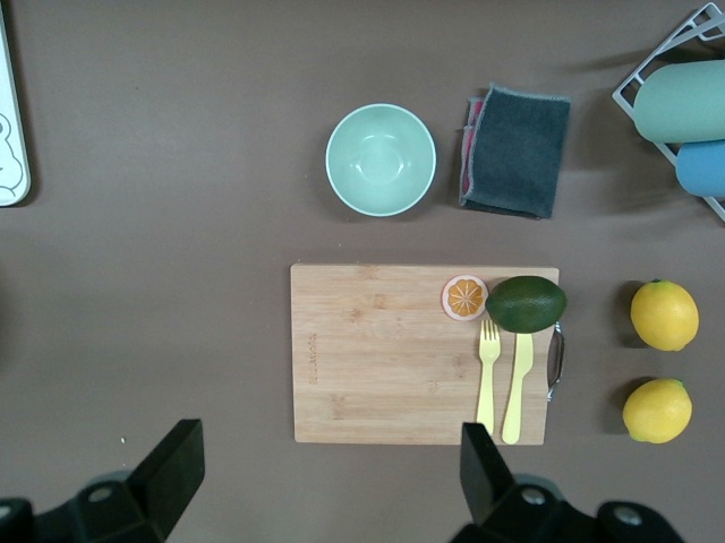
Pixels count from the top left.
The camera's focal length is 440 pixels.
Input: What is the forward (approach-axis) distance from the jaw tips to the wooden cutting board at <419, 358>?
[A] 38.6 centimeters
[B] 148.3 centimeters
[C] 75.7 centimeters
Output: A
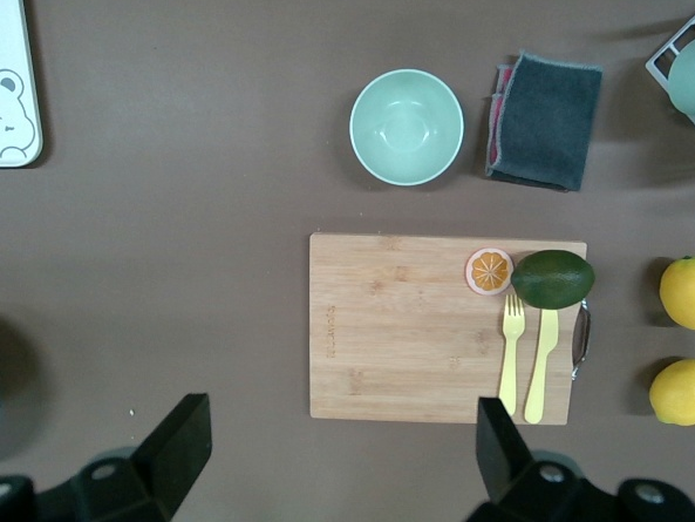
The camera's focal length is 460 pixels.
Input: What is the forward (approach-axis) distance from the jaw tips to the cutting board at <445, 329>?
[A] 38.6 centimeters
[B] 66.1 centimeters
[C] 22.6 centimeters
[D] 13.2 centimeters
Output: A
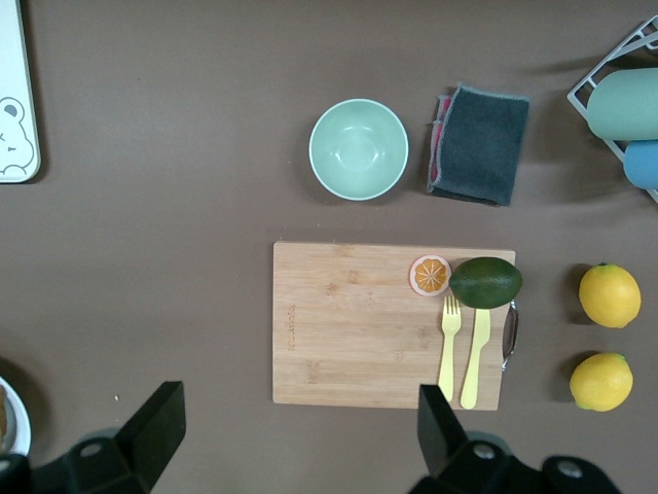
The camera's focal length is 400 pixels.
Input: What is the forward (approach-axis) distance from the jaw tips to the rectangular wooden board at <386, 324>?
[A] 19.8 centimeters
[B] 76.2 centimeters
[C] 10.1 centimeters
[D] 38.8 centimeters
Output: D
